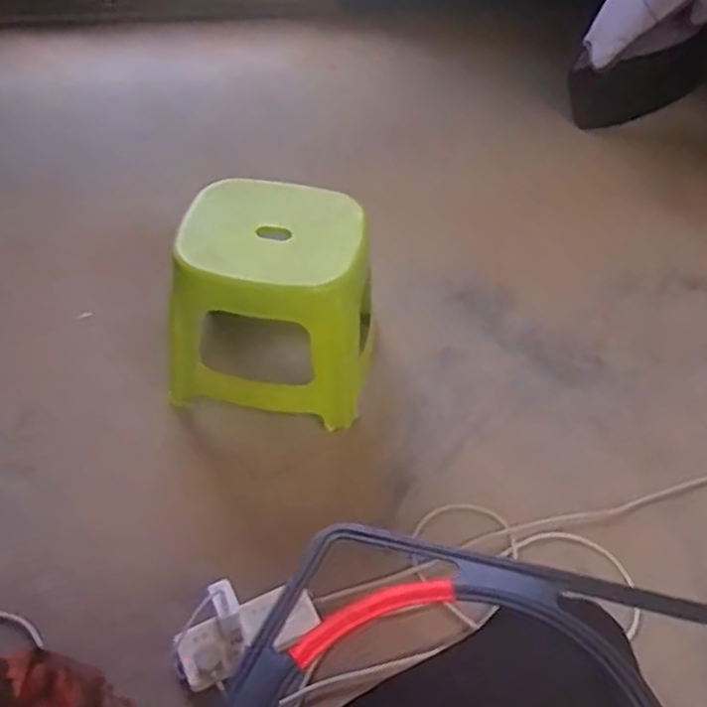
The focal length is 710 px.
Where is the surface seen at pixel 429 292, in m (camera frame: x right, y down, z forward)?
(0.181, -0.146, 1.688)

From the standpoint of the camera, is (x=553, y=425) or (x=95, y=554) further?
(x=553, y=425)

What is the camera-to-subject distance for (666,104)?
2.25 m

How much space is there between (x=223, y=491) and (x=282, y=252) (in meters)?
0.42

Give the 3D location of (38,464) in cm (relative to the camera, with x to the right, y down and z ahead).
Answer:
(-54.9, 19.3, 123.2)

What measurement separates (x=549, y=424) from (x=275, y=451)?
51.9 cm

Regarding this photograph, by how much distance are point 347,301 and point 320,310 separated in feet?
0.15

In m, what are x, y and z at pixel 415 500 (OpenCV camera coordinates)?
(0.106, 0.251, 1.204)

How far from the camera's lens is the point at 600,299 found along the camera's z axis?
5.327 feet

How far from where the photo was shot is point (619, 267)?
1.69 m

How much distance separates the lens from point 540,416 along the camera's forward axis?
1354 millimetres

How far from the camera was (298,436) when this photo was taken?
1.25 metres

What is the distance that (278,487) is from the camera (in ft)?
3.89

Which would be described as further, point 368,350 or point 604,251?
point 604,251

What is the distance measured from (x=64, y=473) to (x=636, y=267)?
52.63 inches

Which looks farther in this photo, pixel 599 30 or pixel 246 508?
pixel 599 30

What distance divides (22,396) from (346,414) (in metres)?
0.59

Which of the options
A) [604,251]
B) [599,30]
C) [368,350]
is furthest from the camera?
[599,30]

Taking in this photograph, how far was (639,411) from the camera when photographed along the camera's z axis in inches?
52.46

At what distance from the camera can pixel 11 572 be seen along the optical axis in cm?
110.0

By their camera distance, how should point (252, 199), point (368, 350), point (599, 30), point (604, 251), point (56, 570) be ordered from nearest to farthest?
1. point (56, 570)
2. point (252, 199)
3. point (368, 350)
4. point (604, 251)
5. point (599, 30)

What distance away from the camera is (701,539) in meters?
1.16

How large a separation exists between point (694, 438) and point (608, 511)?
24.3 centimetres
